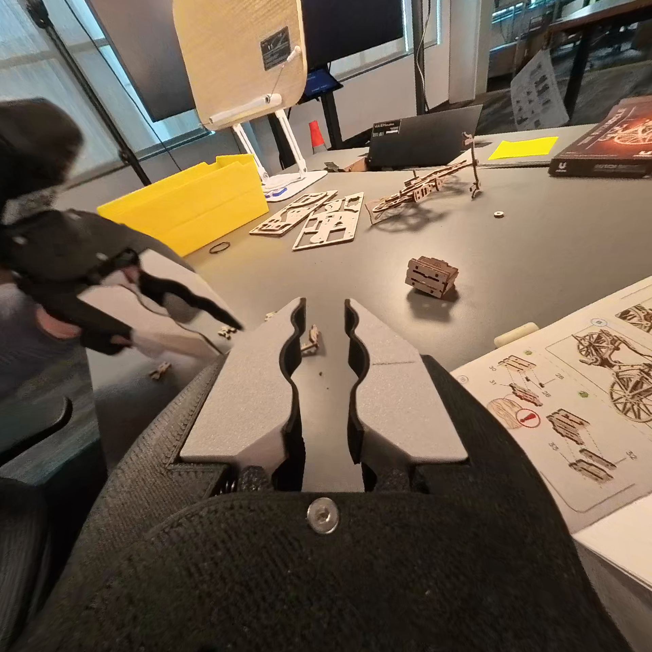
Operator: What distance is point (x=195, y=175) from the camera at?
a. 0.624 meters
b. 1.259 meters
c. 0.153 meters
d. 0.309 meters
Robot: a. 0.624 meters
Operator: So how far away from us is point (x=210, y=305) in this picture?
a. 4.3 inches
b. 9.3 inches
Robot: b. 9.3 inches
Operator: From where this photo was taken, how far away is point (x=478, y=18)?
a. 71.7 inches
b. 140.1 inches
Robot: b. 140.1 inches
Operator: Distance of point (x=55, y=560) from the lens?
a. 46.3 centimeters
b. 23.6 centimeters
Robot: b. 23.6 centimeters
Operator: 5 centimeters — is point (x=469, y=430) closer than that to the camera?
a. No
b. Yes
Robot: a. No
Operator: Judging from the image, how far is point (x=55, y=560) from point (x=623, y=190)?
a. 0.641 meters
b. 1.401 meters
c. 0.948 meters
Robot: a. 0.641 meters
